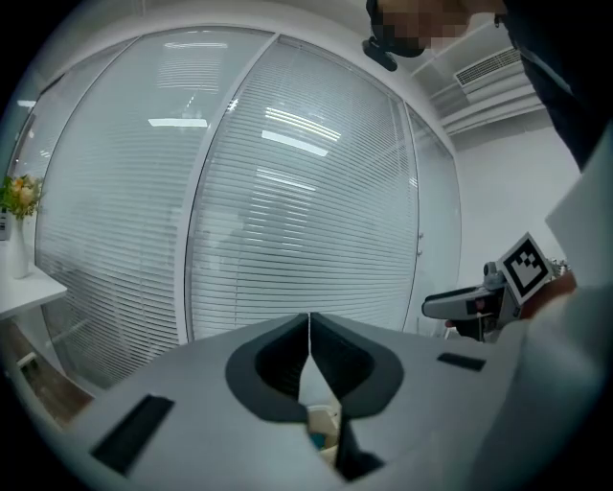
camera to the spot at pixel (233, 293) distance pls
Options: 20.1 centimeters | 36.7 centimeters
36.7 centimeters

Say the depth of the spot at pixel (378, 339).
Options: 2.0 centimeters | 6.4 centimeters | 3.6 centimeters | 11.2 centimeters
6.4 centimeters

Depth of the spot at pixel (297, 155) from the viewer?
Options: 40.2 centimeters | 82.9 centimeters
40.2 centimeters

